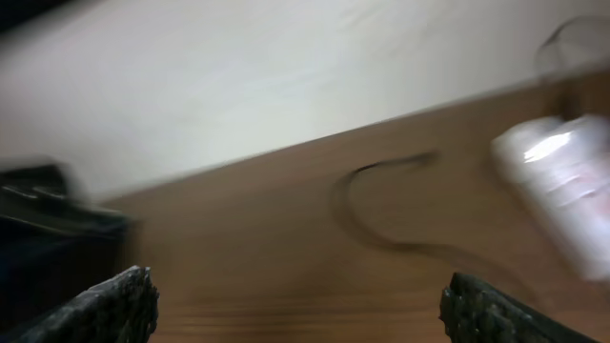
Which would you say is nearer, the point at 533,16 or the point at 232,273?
the point at 232,273

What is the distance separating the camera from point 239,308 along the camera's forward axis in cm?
32.5

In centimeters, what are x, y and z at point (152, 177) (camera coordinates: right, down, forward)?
(-36.7, 1.7, 76.0)

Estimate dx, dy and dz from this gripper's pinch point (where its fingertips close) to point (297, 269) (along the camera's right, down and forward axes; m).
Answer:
(-0.005, 0.075, 0.251)

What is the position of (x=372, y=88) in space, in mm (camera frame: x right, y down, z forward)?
(129, -152, 569)

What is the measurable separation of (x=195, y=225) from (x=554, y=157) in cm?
47.7

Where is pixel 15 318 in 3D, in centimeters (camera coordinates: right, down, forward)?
(-25.7, 13.3, 27.6)

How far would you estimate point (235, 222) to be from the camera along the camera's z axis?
18.60 inches

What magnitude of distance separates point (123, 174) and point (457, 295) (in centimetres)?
83.8

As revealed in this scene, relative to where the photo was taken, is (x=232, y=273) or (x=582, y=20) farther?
(x=582, y=20)

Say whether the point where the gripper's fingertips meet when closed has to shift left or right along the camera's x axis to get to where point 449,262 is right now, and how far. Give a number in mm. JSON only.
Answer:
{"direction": "right", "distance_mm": 138}

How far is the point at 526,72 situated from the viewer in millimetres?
517

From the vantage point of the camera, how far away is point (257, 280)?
0.351 m

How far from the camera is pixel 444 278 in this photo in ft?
0.904

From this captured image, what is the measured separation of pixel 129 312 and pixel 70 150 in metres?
0.856

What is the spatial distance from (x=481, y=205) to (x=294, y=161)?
1.088ft

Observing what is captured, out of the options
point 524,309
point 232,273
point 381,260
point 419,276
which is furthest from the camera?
point 232,273

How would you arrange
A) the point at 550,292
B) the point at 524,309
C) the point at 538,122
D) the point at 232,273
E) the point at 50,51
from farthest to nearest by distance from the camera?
the point at 50,51 → the point at 538,122 → the point at 232,273 → the point at 550,292 → the point at 524,309

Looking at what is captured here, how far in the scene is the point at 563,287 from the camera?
0.237m

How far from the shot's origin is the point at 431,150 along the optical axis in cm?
46.3

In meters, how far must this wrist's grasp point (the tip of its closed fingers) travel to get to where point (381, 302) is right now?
0.212

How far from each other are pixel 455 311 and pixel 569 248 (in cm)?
23.9

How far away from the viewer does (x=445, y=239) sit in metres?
0.313

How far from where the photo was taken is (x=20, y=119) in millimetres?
727

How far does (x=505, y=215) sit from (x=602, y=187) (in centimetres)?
7.8

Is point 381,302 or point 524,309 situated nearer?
point 524,309

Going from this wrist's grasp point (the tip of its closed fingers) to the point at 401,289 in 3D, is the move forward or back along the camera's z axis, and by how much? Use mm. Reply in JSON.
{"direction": "forward", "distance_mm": 187}
